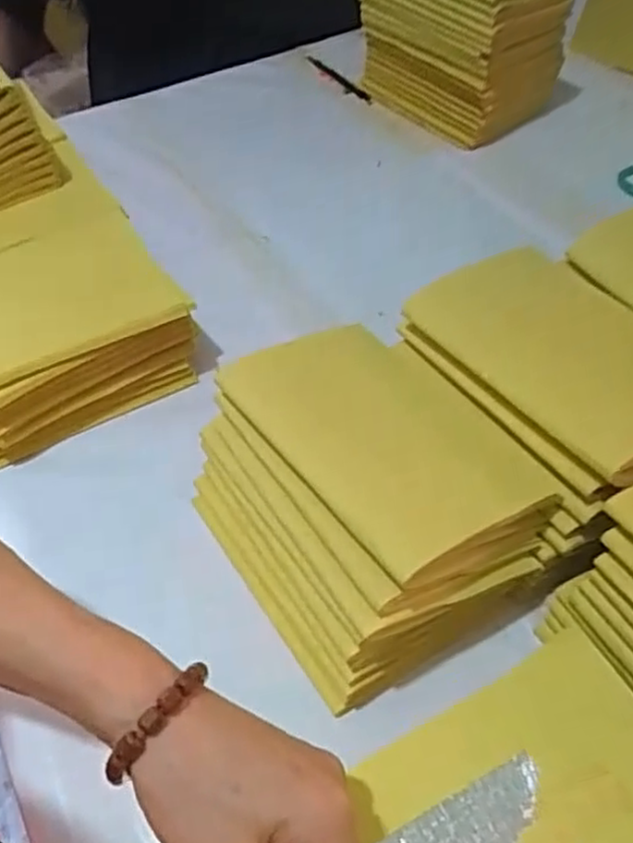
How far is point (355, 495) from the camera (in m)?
0.36
